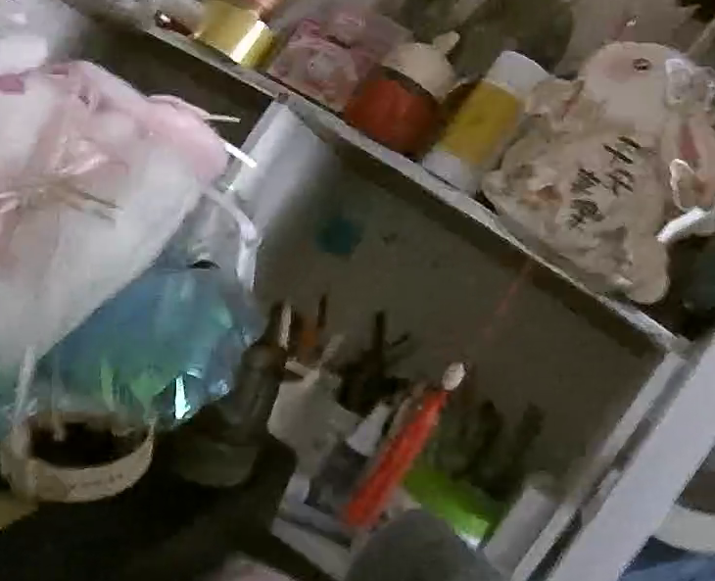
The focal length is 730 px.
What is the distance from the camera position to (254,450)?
1.483ft

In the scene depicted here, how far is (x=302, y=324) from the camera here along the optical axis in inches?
28.97

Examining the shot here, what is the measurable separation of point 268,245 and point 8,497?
457 mm

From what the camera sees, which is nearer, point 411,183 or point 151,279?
point 151,279

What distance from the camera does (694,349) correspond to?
0.496 m

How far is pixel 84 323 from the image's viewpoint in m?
0.363

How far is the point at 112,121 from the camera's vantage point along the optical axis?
36.9 cm

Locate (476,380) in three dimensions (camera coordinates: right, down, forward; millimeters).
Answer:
(128, 97, 780)

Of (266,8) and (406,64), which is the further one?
(266,8)

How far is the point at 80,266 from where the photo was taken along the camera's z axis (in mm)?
327

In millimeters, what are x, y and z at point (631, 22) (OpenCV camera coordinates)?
(265, -290, 685)

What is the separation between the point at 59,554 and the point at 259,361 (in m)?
0.163

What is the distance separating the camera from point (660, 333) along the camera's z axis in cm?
52.9

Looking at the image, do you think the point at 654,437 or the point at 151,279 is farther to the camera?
the point at 654,437

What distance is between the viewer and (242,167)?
632mm

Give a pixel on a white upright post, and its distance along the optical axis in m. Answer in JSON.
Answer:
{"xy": [712, 371], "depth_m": 0.450}

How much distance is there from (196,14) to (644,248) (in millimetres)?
463

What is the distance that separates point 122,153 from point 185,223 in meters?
0.083
